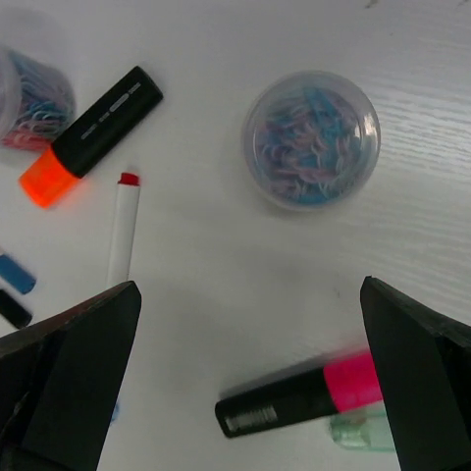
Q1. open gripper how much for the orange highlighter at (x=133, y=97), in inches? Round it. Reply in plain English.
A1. roughly 1 inch

